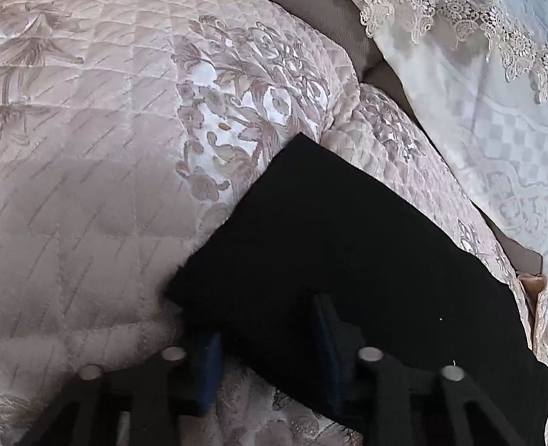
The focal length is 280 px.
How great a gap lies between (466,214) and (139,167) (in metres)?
0.39

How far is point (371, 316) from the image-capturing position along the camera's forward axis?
0.417ft

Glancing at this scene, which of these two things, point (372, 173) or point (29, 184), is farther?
point (372, 173)

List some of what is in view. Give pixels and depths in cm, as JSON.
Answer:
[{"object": "pants", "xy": [344, 241], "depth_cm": 14.6}, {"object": "cover", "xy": [44, 186], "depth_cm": 7.3}]

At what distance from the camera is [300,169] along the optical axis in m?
0.17

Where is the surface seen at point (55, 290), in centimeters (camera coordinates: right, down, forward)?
(-6.6, 2.1, 6.5)

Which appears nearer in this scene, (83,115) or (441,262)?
(83,115)

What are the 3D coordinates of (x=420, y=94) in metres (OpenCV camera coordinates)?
(0.218, -0.191, 0.349)

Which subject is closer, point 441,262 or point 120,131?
point 120,131

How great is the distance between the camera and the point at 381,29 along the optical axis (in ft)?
1.04

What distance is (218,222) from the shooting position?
127 millimetres

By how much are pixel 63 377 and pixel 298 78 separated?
0.27m

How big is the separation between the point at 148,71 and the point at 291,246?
0.12 metres

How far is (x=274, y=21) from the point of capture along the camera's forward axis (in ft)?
0.92

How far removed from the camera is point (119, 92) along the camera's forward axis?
0.361ft

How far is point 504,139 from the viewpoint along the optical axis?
319 millimetres

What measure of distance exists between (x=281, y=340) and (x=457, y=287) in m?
0.16

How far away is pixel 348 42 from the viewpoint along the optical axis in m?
0.35
